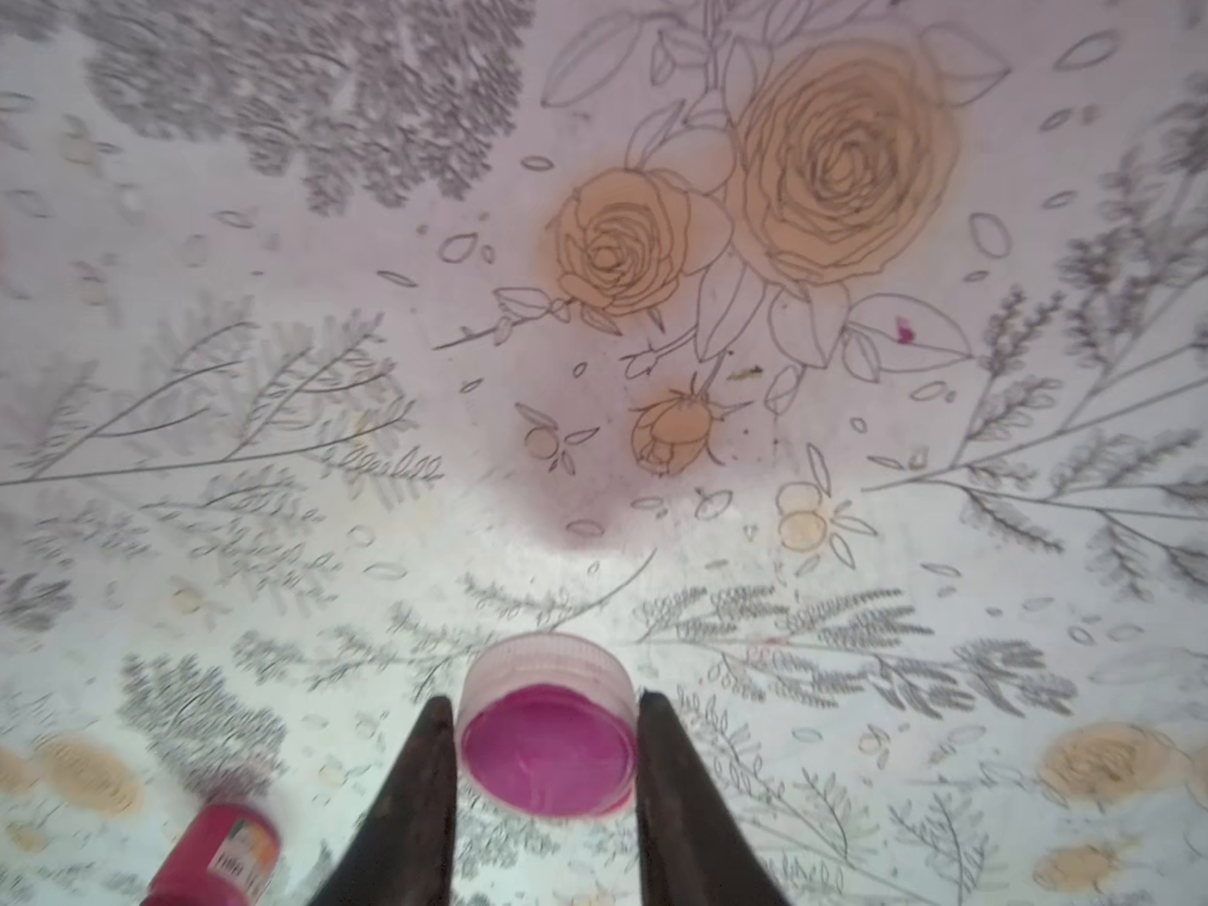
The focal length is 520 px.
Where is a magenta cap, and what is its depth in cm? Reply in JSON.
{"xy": [544, 727], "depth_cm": 8.4}
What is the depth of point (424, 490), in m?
0.122
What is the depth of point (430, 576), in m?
0.132
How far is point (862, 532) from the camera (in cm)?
11.4
